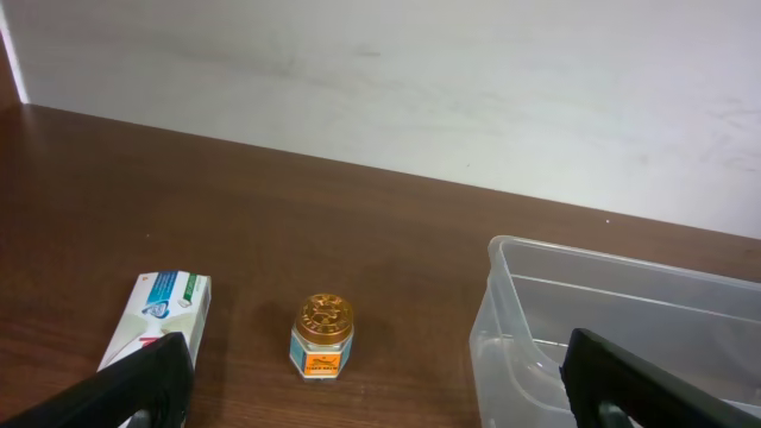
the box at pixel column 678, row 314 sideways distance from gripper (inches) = 10 to the right
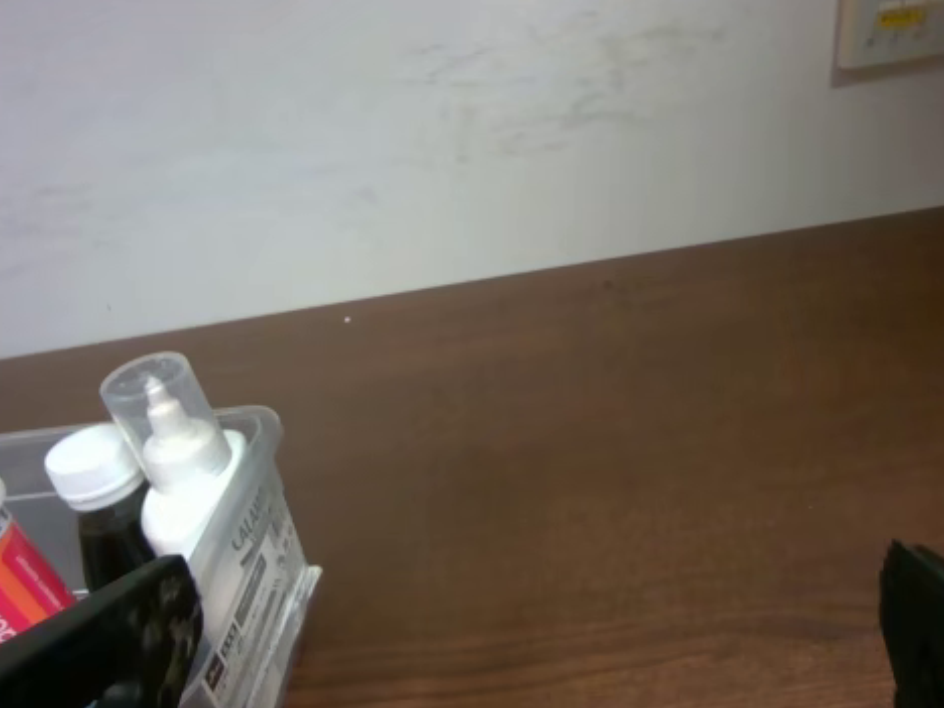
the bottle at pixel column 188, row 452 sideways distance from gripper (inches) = 5 to the left
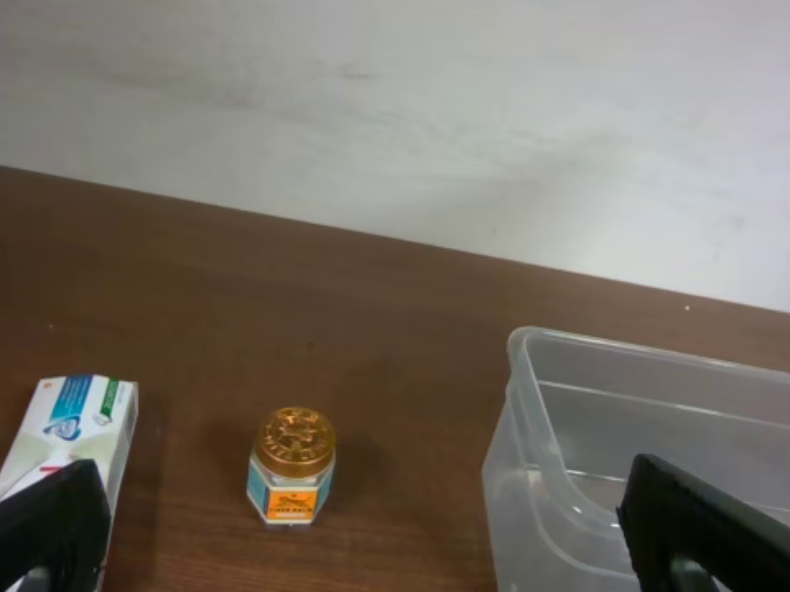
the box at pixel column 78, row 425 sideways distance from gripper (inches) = 6 to the left
